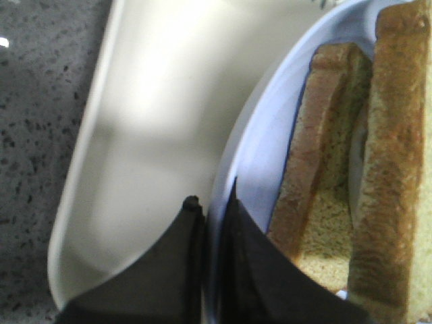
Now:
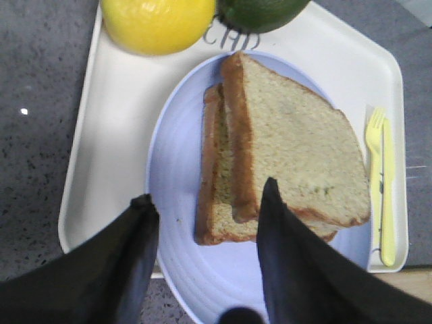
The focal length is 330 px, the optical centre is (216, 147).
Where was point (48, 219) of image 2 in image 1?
[31, 235]
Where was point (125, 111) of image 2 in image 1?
[168, 67]
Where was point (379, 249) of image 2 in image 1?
hidden
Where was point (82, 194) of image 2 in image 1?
[91, 195]
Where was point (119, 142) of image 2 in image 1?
[154, 116]
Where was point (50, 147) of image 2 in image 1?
[45, 112]
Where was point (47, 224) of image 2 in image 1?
[28, 243]
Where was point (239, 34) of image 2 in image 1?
out of view
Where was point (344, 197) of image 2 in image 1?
out of view
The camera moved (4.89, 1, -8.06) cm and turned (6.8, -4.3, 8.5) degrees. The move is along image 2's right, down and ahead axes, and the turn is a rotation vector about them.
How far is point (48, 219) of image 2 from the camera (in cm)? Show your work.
Same point in image 1: (31, 235)
Lens distortion: small
Corrected for the turn = (31, 235) rotated by (-6.8, 4.3, -8.5) degrees = (73, 299)
Parallax in y = 299 - 219 = 80 px
Pixels from centre = 299 - 147 = 152 px
Depth = (focal length * move down - pixels from centre * move ahead) / parallax = (330 * 1 - 152 * (-8.06)) / 80 = (330 - (-1225.12)) / 80 = 1555.12 / 80 = 19.4 cm
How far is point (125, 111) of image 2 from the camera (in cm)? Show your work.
Same point in image 1: (168, 67)
Lens distortion: small
Corrected for the turn = (168, 67) rotated by (-6.8, 4.3, -8.5) degrees = (186, 114)
Parallax in x = 186 - 125 = 61 px
Pixels from centre = 186 - 216 = -30 px
Depth = (focal length * move right - pixels from centre * move ahead) / parallax = (330 * 4.89 - (-30) * (-8.06)) / 61 = (1613.7 - 241.8) / 61 = 1371.9 / 61 = 22.5 cm
